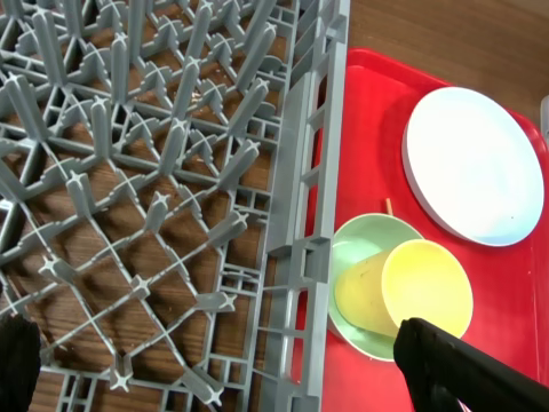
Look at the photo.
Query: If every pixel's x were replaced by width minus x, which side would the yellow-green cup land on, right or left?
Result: Left
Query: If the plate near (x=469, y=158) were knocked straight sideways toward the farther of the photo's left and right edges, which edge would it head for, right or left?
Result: Left
